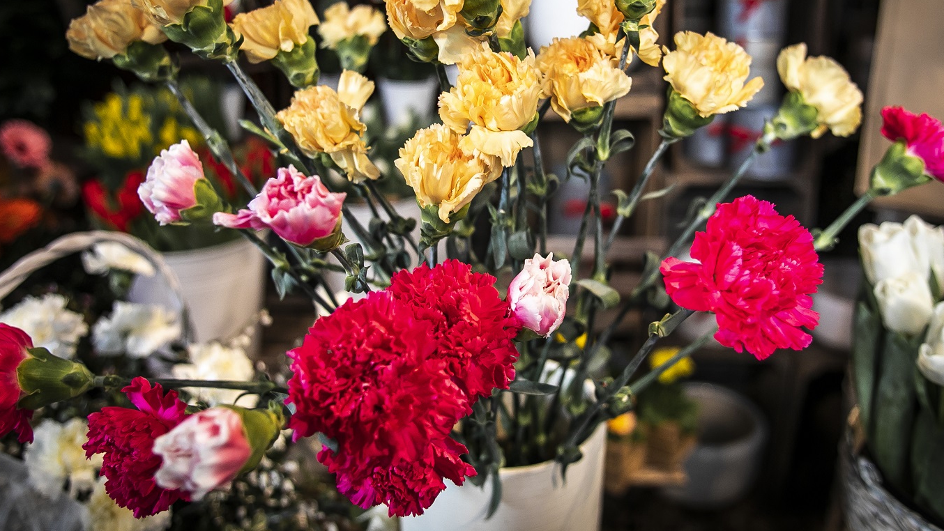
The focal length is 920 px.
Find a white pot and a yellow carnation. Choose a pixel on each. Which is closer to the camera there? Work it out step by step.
White pot: at (212, 288), depth ~ 89.3 cm
Yellow carnation: at (494, 102), depth ~ 40.7 cm
Depths: 40.7 < 89.3
Answer: yellow carnation
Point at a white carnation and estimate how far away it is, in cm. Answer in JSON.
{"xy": [47, 322], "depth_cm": 63.8}
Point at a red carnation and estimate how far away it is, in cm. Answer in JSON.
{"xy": [379, 403], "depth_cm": 36.6}
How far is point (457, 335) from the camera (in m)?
0.388
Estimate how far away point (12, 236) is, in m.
1.096
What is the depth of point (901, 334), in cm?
59.1
